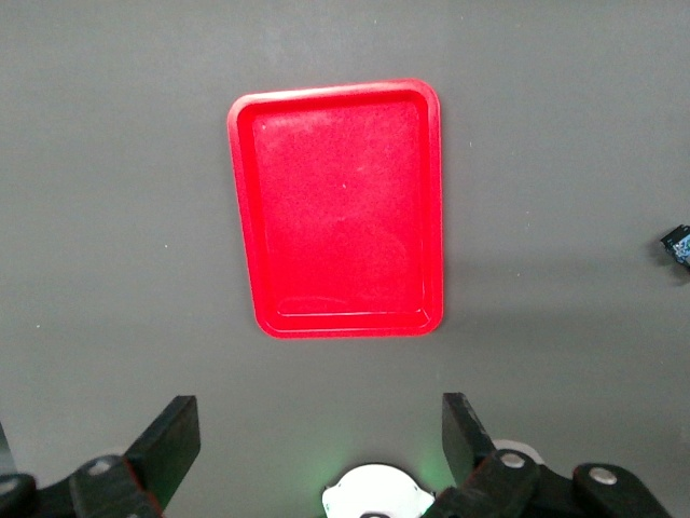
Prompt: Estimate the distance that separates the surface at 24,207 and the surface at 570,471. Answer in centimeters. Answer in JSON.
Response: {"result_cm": 93.5}

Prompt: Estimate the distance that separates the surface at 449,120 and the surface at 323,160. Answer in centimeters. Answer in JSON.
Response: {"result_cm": 16.8}

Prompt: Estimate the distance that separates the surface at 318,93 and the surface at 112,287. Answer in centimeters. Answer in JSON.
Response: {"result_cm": 43.2}

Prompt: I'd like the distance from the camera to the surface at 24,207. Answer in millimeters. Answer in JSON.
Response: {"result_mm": 621}

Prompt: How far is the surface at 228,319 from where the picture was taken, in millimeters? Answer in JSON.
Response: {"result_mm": 639}

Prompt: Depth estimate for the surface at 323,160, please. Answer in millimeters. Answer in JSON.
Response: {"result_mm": 554}

